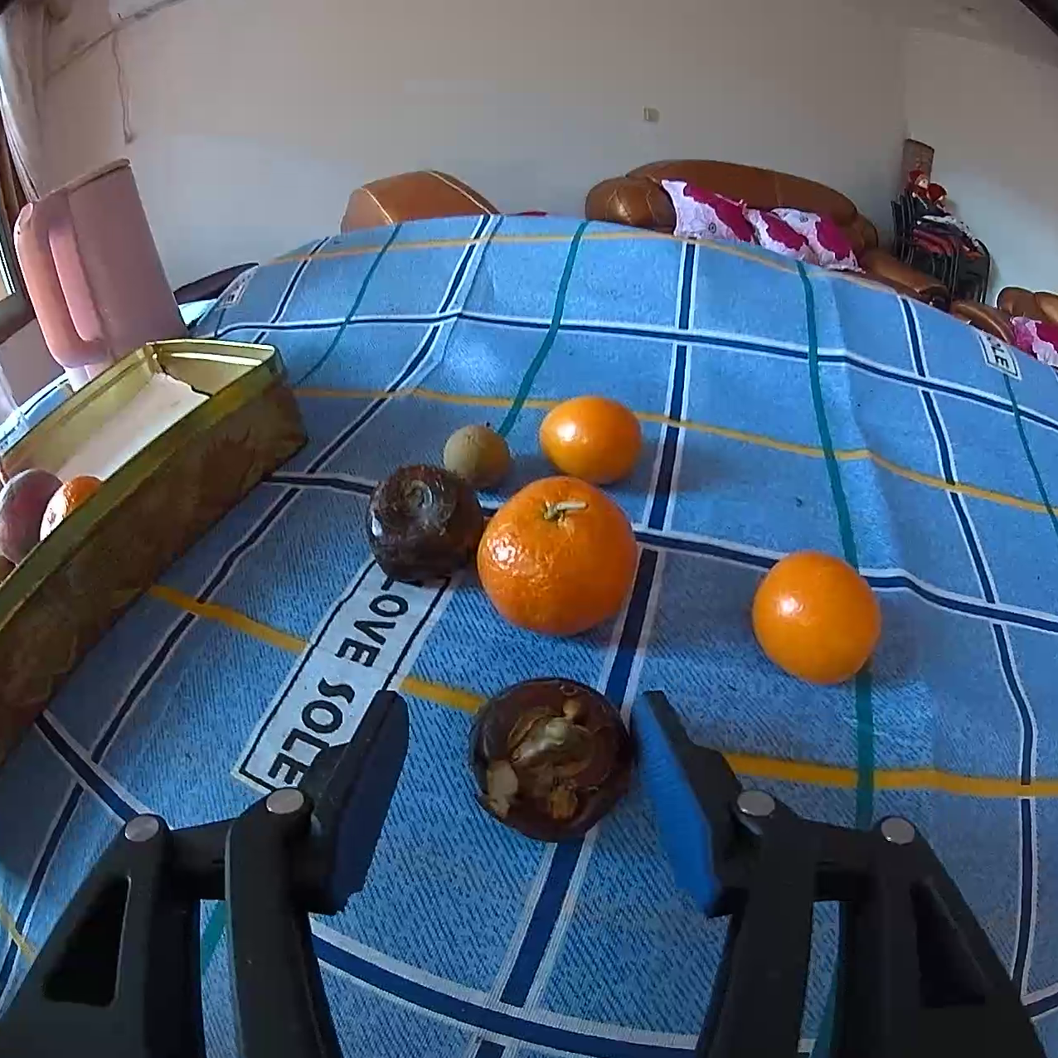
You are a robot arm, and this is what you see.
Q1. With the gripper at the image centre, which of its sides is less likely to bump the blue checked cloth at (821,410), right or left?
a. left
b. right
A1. a.

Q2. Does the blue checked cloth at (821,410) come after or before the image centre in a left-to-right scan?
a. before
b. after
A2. b.

